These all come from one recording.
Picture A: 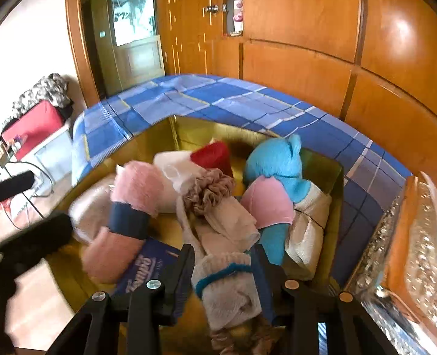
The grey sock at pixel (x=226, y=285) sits 10.8 centimeters from the camera.
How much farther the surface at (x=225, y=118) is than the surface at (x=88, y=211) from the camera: 21.8 centimeters.
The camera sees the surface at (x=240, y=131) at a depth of 25.7 centimeters.
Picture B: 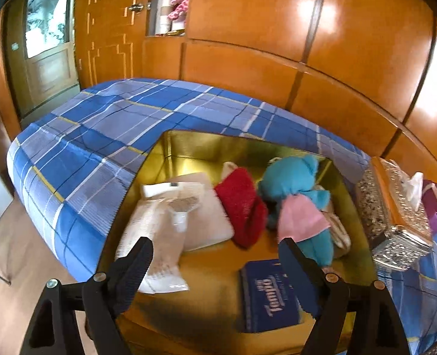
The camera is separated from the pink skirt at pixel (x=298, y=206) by 20.8 centimeters.
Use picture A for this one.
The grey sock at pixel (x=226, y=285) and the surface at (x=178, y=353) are 9.1 centimeters apart.
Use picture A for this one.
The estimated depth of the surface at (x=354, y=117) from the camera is 37.3 centimeters.
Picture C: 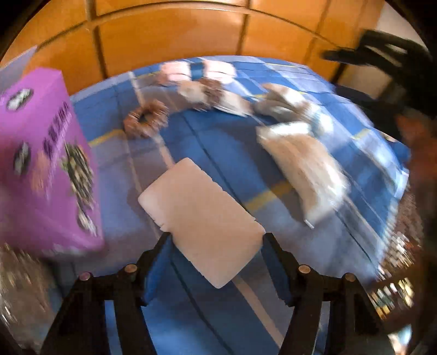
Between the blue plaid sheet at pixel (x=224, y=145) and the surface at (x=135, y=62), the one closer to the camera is the blue plaid sheet at pixel (x=224, y=145).
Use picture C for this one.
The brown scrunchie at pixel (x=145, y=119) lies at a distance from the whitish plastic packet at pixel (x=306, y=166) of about 19.2 centimeters.
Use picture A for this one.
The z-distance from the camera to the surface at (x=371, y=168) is 26.3 centimeters.
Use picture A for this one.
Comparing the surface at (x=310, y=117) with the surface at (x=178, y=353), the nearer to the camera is the surface at (x=178, y=353).
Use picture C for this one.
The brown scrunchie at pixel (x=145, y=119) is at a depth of 18.2 centimeters.
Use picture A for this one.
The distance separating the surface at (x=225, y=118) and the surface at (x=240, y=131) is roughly 14.3 centimeters.
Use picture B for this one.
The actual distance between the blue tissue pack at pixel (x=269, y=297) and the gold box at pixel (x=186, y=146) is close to 23.6 centimeters.
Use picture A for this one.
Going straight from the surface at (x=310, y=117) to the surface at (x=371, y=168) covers 19.0 centimeters.
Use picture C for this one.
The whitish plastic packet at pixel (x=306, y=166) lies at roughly 14.7 centimeters from the camera.
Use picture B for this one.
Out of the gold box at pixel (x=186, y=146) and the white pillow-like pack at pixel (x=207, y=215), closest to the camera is the white pillow-like pack.
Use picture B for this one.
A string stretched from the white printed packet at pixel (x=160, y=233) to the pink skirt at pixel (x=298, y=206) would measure 16.0 centimeters.
